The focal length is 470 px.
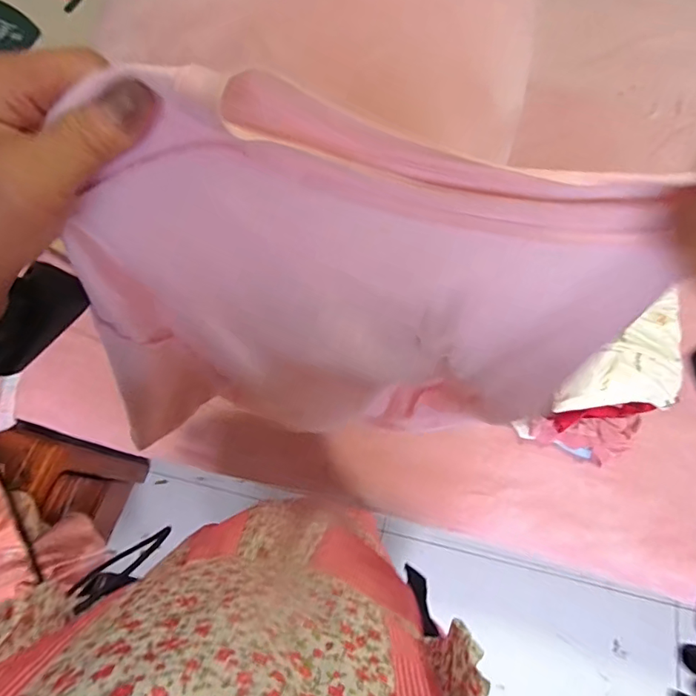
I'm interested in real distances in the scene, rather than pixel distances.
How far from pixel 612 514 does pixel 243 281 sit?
32.68 inches

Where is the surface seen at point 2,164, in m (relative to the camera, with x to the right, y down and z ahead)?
(-0.122, -0.065, 0.165)

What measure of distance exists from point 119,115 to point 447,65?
586mm

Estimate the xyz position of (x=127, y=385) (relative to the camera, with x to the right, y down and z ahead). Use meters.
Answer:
(-0.167, 0.028, 0.361)

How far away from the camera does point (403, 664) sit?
263 millimetres

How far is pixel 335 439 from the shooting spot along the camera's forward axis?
0.818 m

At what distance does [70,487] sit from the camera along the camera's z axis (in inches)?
36.90

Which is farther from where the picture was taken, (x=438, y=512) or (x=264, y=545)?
(x=438, y=512)

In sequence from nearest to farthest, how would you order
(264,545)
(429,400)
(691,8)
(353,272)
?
(353,272)
(264,545)
(429,400)
(691,8)

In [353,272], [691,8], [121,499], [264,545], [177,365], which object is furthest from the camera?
[691,8]

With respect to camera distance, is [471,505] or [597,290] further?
[471,505]

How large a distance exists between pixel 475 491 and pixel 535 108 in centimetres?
84.5

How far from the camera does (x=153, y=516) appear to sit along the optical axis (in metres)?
1.296

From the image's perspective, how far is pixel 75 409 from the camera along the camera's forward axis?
914 millimetres

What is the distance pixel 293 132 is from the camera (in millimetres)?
196

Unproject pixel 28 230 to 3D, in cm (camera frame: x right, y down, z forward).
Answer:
(-12.5, -4.6, 18.4)

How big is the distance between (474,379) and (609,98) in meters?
1.162

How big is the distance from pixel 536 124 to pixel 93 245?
101.2 centimetres

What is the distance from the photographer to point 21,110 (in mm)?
171

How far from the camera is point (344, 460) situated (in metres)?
0.822

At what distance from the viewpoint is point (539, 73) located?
115.2cm

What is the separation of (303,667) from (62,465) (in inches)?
33.60

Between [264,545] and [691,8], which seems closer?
[264,545]
